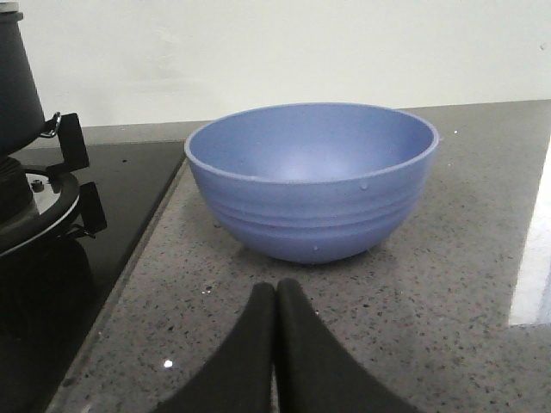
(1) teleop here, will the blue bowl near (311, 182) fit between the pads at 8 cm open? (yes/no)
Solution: No.
